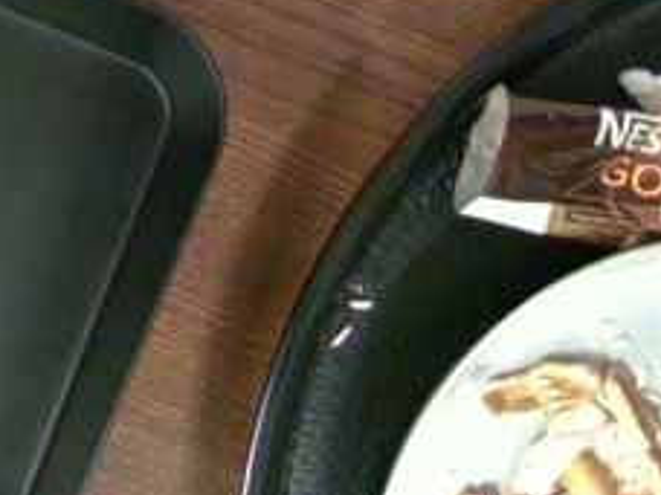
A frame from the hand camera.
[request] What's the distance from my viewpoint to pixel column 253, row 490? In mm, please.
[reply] 248 millimetres
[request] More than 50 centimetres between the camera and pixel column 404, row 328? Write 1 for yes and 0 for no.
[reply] 0
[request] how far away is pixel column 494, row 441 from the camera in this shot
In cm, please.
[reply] 27.3 centimetres
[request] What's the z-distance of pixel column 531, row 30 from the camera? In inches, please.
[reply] 10.0 inches
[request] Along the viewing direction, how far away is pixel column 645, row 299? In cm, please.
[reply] 27.6 centimetres
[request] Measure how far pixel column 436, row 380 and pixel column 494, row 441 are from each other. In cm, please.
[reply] 2.3 centimetres
